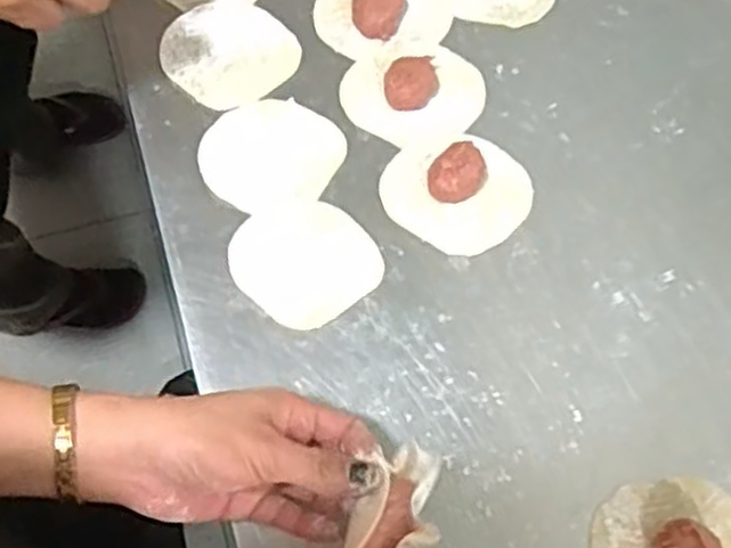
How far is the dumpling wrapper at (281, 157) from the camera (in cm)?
53.1
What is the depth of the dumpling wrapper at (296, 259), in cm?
50.8
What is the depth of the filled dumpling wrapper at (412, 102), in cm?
54.0
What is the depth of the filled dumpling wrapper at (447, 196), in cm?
51.3
